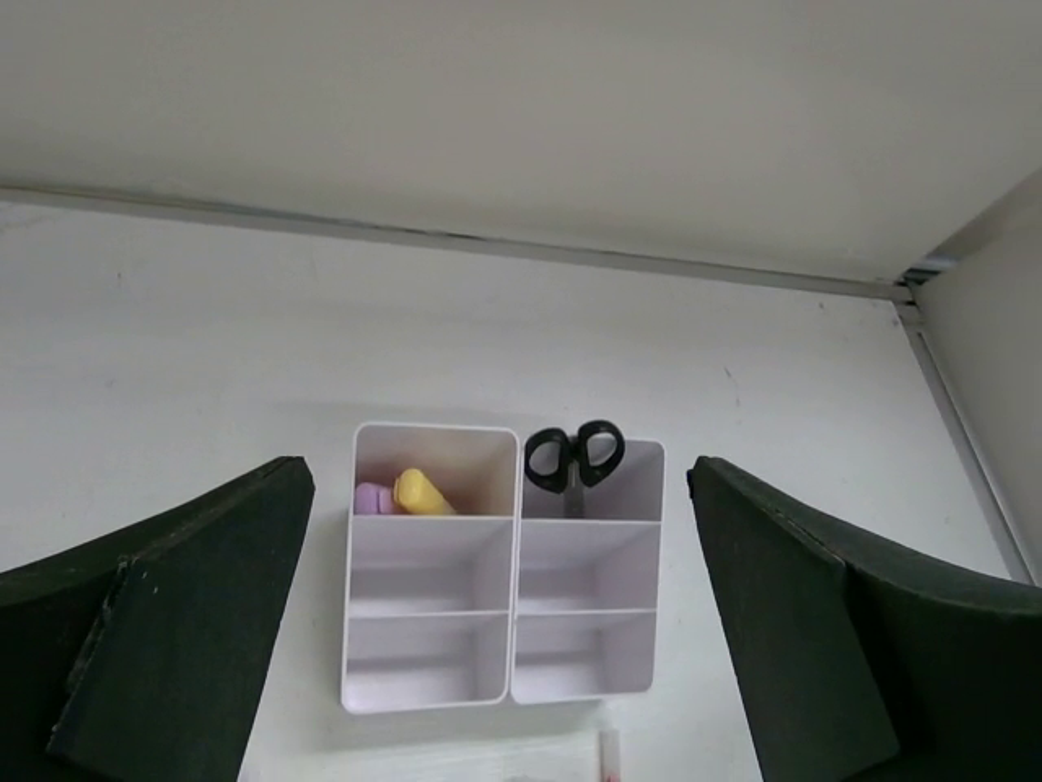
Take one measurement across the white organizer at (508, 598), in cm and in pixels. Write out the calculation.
Real size ~ 20.9 cm
Edges: (348, 566), (657, 582)
Size in pixels = sqrt((657 - 348)**2 + (582 - 566)**2) = 309 px
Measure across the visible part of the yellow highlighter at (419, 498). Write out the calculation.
Real size ~ 3.3 cm
Edges: (398, 477), (436, 515)
Size in pixels = sqrt((436 - 398)**2 + (515 - 477)**2) = 54 px
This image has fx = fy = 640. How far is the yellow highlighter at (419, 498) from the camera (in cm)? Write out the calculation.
Depth = focal length * real size / size in pixels = 640 * 3.3 / 54 = 39.1 cm
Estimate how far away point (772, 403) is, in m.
0.627
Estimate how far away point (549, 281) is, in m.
0.619
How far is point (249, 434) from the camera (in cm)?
46.8
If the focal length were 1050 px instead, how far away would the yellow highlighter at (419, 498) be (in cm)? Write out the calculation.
Depth = focal length * real size / size in pixels = 1050 * 3.3 / 54 = 64.2 cm
